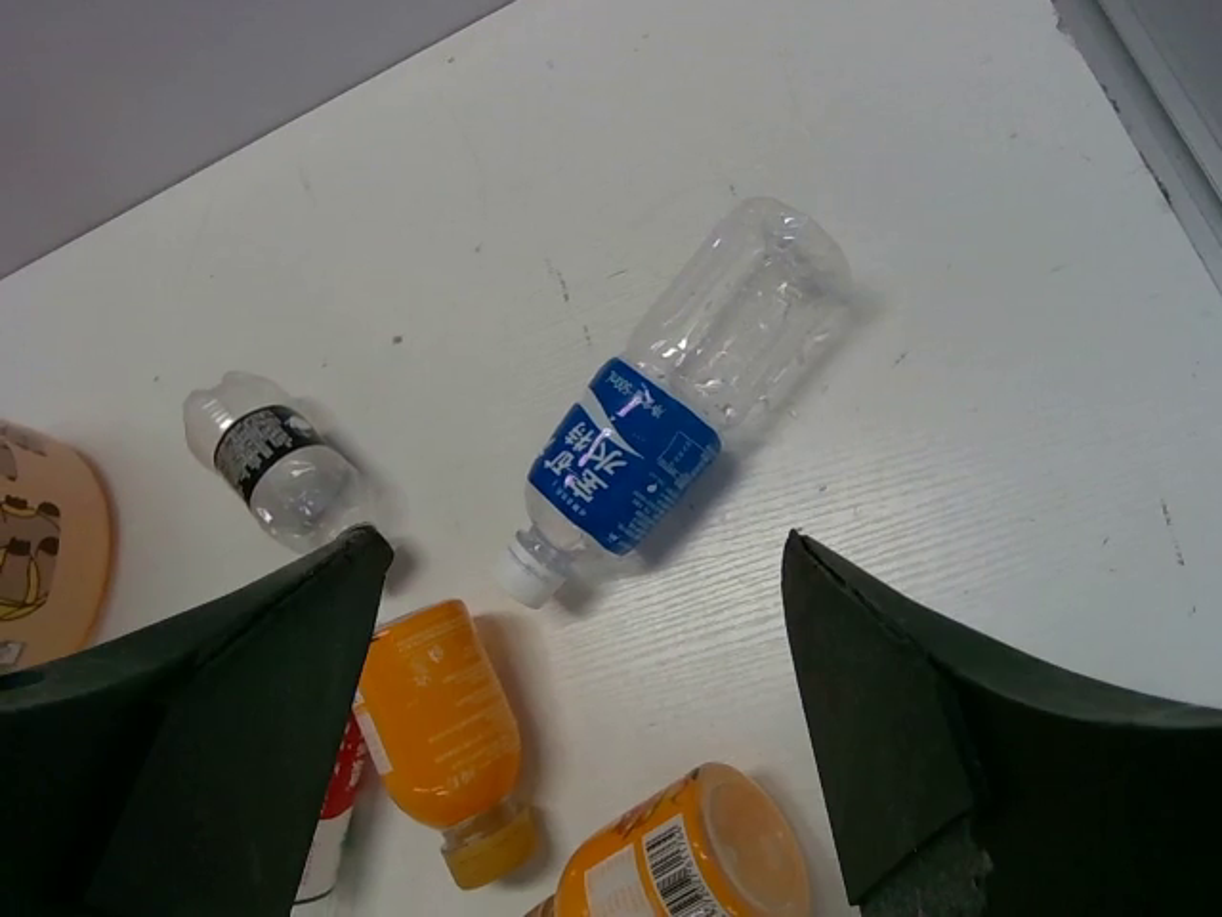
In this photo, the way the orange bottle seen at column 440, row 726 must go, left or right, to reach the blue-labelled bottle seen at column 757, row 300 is right.
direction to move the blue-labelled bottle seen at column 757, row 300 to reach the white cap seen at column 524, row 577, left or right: left
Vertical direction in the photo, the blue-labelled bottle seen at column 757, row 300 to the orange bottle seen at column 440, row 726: down.
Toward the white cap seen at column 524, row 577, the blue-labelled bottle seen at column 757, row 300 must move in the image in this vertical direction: down.
